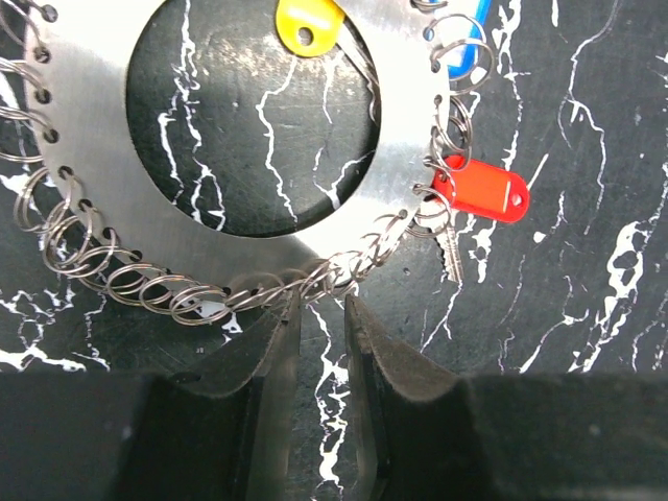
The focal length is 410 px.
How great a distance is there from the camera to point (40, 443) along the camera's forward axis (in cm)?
3.0

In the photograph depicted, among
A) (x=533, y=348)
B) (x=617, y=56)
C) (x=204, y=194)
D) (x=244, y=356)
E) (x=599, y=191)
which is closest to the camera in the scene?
(x=244, y=356)

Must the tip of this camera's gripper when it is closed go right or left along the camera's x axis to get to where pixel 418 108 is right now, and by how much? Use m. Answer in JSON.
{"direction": "right", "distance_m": 0.036}

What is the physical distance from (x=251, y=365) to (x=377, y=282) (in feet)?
0.348

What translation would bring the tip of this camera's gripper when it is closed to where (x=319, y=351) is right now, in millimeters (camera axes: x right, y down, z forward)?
(-1, 26, 36)

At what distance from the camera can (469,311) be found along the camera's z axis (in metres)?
0.200

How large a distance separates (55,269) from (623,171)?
250 millimetres

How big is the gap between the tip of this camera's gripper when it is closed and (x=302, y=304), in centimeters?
2.6

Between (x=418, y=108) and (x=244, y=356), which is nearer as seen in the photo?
(x=244, y=356)

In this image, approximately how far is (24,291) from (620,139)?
259 millimetres

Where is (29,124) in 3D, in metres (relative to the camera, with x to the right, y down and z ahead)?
(-0.095, -0.041, 0.129)

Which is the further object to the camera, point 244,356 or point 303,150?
point 303,150

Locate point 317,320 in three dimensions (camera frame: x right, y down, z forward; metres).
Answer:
(-0.004, 0.029, 0.180)

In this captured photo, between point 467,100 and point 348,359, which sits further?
point 348,359

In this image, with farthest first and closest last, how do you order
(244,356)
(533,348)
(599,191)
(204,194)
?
(533,348)
(599,191)
(204,194)
(244,356)

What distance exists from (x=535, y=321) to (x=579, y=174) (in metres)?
0.077

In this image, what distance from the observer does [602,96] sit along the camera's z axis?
17.9 centimetres

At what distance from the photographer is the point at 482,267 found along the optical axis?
7.60 inches

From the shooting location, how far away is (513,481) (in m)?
0.031

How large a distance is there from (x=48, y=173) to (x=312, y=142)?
0.296ft

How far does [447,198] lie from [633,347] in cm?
17.4

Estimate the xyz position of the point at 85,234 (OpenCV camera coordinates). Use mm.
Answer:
(-84, -7, 141)

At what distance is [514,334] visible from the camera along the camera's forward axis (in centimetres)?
21.2

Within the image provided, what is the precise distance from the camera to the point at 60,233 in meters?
0.140

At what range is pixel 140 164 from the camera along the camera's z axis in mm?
137

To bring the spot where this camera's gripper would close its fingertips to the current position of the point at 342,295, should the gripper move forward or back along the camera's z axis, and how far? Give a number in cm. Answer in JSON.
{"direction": "forward", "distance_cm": 2.9}

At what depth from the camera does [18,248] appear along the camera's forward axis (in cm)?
13.9
